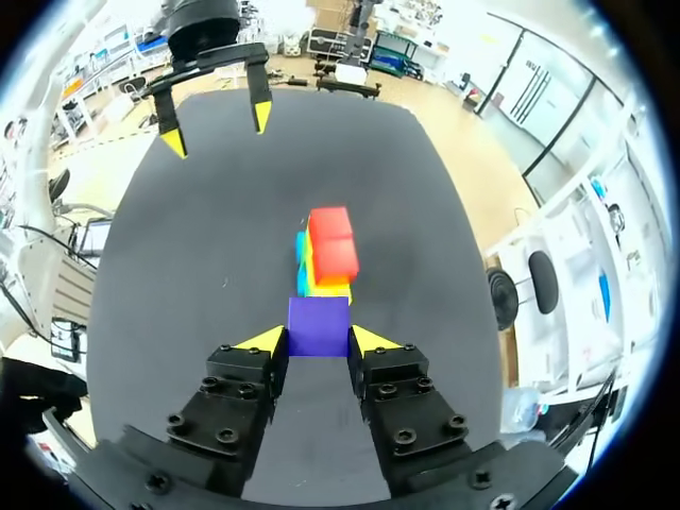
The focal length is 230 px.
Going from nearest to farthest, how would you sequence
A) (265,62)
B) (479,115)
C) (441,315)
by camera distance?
(265,62) → (441,315) → (479,115)

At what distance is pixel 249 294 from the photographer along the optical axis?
26.0 centimetres

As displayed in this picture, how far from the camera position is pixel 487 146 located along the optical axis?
2.245 metres

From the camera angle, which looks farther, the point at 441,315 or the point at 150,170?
the point at 150,170

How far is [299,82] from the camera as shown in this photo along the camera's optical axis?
1.957m

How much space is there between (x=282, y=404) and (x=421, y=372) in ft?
0.680

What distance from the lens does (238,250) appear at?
0.283 metres

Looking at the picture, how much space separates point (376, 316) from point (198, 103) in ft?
2.081

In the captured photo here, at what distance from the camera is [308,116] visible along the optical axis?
44.7 centimetres

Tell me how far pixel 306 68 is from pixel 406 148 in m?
2.890

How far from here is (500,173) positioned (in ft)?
6.509

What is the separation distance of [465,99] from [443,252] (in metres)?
4.184

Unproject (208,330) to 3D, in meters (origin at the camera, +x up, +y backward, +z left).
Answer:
(-0.100, -0.230, 0.140)

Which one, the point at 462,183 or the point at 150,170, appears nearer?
the point at 150,170

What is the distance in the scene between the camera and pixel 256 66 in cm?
17.9

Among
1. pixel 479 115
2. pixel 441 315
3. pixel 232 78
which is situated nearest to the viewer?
pixel 441 315

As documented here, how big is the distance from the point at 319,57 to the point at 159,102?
138.83 inches

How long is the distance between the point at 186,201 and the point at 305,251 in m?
0.221

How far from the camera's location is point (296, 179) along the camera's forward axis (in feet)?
1.162

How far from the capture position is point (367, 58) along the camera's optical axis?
2.484 metres

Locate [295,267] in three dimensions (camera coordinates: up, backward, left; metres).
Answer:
(-0.025, -0.287, 0.038)

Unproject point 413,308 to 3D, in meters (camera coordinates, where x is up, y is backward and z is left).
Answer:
(-0.085, -0.288, -0.122)

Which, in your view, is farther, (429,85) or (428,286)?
(429,85)
